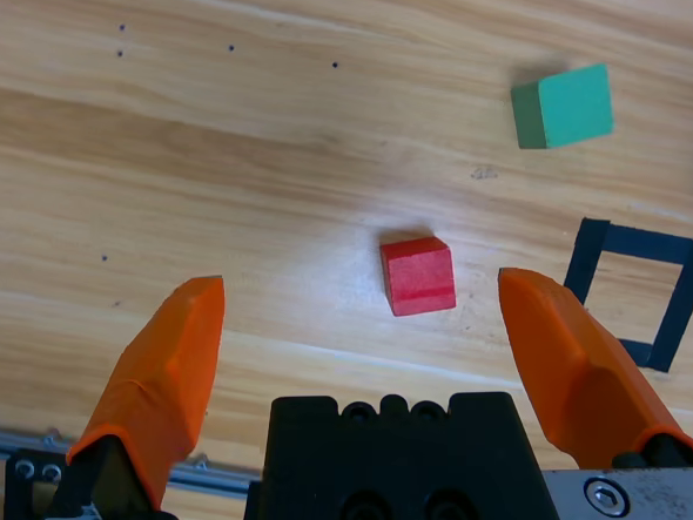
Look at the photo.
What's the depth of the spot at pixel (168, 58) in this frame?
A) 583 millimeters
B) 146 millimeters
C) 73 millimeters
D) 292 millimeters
D
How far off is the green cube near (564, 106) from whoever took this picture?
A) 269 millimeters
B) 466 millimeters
A
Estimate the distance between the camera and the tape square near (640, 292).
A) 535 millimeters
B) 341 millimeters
B
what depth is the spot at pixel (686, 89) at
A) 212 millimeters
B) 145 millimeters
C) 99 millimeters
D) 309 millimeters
D
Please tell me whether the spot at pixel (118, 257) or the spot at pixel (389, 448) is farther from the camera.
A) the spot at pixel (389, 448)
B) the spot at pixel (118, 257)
B
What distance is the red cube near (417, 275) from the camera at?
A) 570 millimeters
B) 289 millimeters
B
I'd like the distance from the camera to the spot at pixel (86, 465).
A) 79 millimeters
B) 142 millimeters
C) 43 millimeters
A
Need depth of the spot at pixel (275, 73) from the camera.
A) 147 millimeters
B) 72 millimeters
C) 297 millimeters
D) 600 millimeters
C
